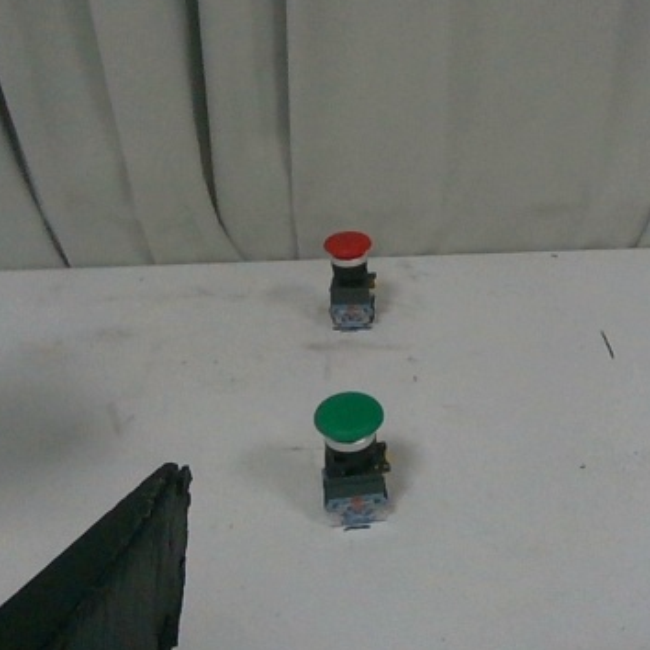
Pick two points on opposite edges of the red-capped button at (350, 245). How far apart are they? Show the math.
Actual size ≈ 3.8 cm
Opposite edges: (324, 245), (371, 245)
Size in pixels = 371 - 324 = 47 px
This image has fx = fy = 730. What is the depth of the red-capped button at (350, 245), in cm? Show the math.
Distance from the camera = focal length × actual size / size in pixels = 730 × 3.8 / 47 = 59.0 cm
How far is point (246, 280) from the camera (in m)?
0.695
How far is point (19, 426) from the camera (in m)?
0.520
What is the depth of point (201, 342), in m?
0.607
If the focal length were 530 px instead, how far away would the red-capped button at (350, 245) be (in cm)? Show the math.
Distance from the camera = focal length × actual size / size in pixels = 530 × 3.8 / 47 = 42.9 cm
